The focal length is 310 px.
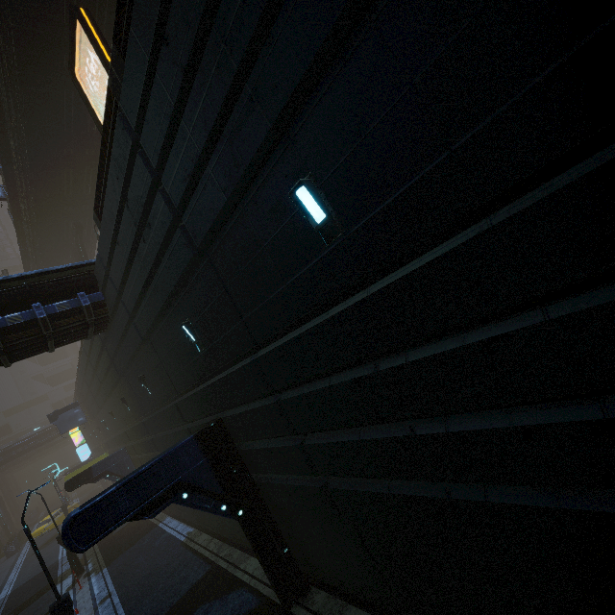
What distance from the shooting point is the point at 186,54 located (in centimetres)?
458

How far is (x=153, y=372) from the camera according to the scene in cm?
1181

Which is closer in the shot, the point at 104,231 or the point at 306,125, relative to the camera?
the point at 306,125

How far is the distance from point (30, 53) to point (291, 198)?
62.6 ft

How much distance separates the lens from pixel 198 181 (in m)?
5.64

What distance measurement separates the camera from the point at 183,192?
5.88 metres

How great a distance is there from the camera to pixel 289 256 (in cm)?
482

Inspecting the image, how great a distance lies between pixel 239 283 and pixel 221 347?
2.11 meters

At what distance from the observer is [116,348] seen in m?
13.7

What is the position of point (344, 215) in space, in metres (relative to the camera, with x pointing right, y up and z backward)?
(0.47, 1.17, -3.93)

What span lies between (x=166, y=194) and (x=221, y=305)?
2581 millimetres

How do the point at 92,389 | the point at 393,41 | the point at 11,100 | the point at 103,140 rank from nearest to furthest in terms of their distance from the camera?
the point at 393,41
the point at 103,140
the point at 11,100
the point at 92,389

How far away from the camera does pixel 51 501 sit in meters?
72.8

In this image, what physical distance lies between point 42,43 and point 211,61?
16994 millimetres

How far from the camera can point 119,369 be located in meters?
14.6

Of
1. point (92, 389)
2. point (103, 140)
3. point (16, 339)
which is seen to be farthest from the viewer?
point (92, 389)

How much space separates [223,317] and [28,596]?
1018 inches

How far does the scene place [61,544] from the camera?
17.4 meters

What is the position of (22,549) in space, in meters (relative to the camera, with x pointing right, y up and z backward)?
(-31.76, -26.94, -34.28)

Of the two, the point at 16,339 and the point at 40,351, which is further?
the point at 40,351

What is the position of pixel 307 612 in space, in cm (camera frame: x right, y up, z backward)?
(-1, -724, -730)

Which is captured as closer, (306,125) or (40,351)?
(306,125)

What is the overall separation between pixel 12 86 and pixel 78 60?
7.54m
